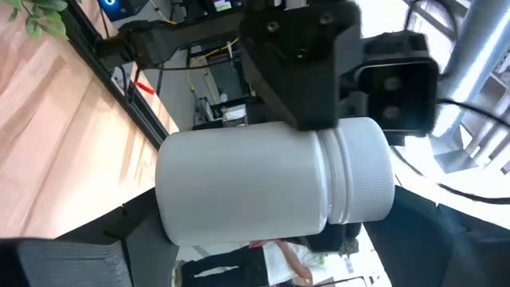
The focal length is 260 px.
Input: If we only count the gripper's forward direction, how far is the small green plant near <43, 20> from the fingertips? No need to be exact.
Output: approx. 224 mm
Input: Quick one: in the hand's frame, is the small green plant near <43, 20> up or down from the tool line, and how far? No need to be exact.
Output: up by 82 mm
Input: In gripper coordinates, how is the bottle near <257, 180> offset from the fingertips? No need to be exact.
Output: left by 9 mm / up by 19 mm / back by 30 mm
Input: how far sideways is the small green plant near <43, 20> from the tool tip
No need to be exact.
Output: left by 248 mm
